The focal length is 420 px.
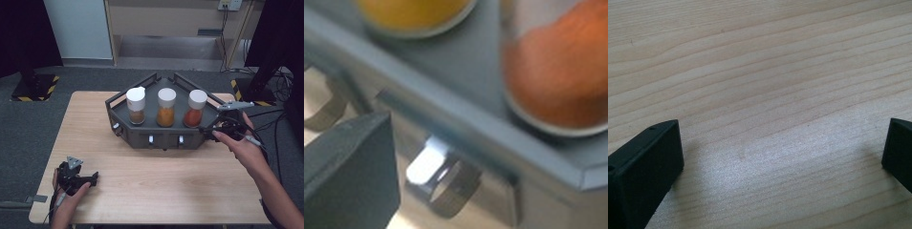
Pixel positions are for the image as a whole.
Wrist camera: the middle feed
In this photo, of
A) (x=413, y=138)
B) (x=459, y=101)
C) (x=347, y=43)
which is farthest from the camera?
(x=413, y=138)

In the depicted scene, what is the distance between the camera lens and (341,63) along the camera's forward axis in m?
0.21

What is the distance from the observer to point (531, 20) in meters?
0.13

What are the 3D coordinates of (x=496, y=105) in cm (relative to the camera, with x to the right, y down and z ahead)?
(1.8, -0.4, 18.6)

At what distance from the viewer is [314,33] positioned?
7.92 inches

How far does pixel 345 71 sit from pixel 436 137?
0.195 feet

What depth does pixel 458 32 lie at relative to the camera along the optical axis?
0.684 ft

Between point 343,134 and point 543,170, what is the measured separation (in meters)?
0.08

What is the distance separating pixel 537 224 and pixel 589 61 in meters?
0.11

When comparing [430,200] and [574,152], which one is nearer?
[574,152]

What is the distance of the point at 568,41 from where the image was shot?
129 millimetres

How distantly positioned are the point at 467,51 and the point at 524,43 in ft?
0.21

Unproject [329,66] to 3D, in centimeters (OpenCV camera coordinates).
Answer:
(-5.9, -2.3, 22.1)

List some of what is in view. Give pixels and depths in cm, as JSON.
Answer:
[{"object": "red jar", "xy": [577, 49], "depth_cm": 13.0}]

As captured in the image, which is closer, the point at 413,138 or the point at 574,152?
the point at 574,152

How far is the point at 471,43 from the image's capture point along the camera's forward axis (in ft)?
0.67

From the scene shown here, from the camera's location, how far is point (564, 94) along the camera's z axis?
0.15 m

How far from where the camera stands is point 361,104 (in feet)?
0.79
